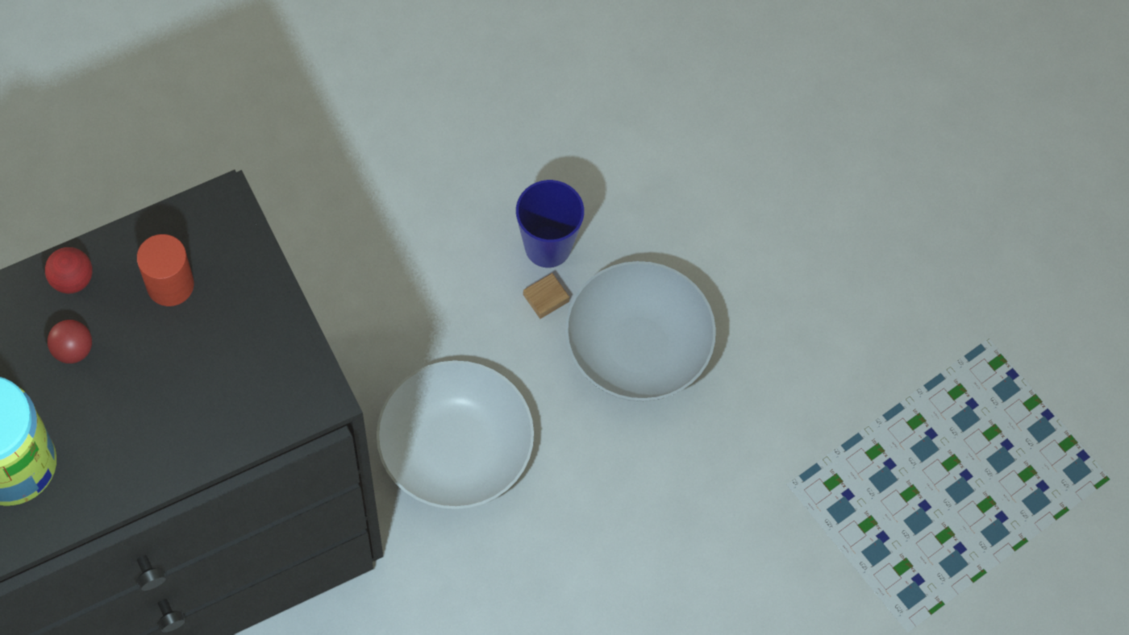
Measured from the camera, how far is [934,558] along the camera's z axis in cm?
262.0

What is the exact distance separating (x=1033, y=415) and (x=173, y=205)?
1.021m

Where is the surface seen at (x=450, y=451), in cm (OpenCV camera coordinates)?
(-12.7, 14.9, 264.6)

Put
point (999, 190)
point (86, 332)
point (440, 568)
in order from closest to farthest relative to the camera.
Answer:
point (86, 332)
point (440, 568)
point (999, 190)

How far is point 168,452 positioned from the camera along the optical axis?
2.157 metres

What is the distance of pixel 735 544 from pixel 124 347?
0.762m

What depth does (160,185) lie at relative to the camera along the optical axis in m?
2.764

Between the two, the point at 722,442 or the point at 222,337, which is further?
the point at 722,442

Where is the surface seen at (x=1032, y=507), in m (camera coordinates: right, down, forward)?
(0.519, 0.211, 2.646)

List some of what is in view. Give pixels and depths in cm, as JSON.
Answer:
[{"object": "ball", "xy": [69, 342], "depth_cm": 215.4}, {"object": "bowl", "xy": [455, 434], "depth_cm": 265.4}]

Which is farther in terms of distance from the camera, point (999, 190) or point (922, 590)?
point (999, 190)

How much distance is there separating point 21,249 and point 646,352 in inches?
28.51

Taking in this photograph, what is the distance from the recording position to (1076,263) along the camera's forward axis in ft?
9.055

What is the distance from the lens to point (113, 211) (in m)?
2.750

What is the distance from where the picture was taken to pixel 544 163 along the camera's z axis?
278.9cm

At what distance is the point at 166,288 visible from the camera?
2.173 m

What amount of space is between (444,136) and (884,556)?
70.7cm

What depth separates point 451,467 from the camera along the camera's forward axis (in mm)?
2639
